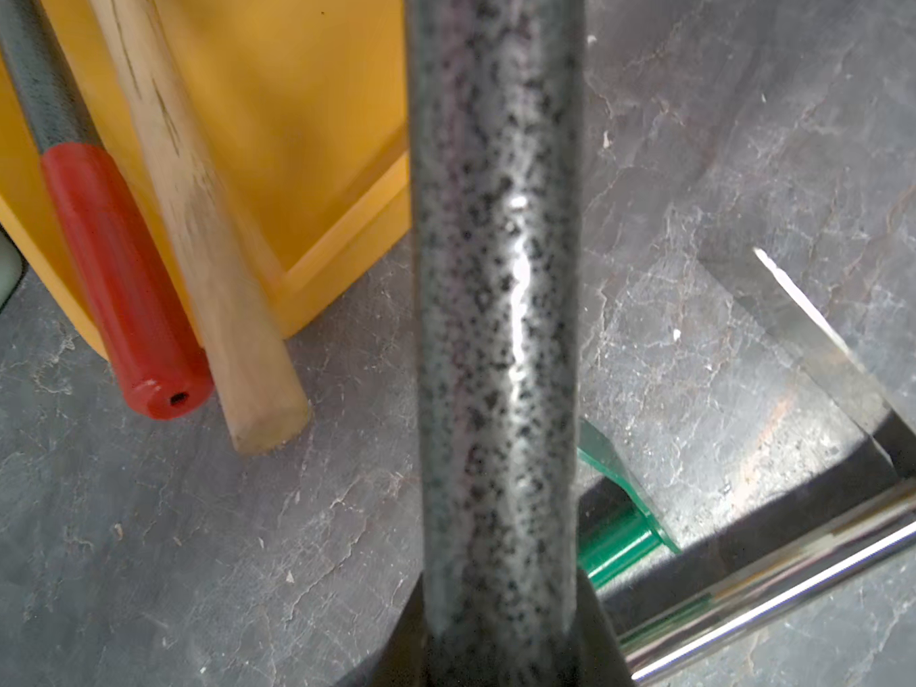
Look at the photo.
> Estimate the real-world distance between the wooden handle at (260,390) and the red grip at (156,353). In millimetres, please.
42 mm or so.
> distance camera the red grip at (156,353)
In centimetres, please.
Maybe 15.6 cm.
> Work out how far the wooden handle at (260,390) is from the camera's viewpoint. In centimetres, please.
About 14.8 cm from the camera.
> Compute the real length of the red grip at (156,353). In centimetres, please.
Somewhere around 11.6 cm.
